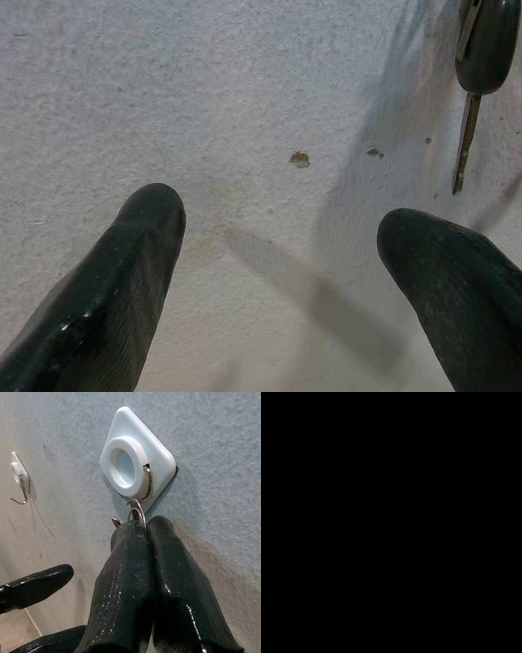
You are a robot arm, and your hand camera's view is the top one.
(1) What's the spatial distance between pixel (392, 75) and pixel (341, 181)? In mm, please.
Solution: 52 mm
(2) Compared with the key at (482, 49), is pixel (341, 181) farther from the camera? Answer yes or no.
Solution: Yes
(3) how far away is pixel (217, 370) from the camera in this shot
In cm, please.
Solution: 20.5 cm
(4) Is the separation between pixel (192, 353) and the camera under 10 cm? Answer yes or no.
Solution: No
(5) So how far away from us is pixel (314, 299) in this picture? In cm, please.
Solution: 20.5 cm
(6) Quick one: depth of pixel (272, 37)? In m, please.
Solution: 0.118 m
